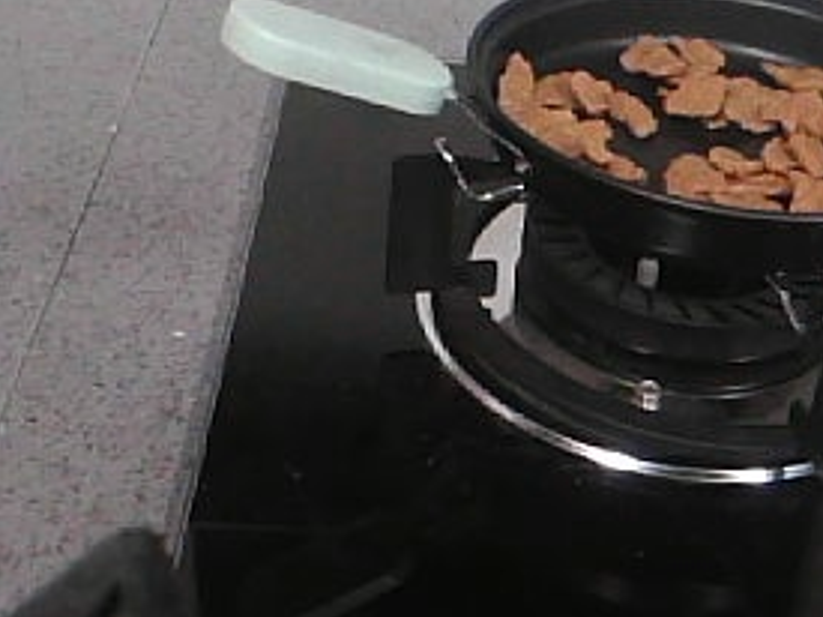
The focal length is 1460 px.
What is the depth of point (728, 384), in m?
0.444
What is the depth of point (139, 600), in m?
0.103
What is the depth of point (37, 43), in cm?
61.5
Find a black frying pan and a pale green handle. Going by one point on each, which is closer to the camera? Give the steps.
Black frying pan: pixel (579, 19), depth ≈ 50.0 cm
Pale green handle: pixel (300, 46), depth ≈ 37.6 cm
Depths: 37.6 < 50.0
Answer: pale green handle
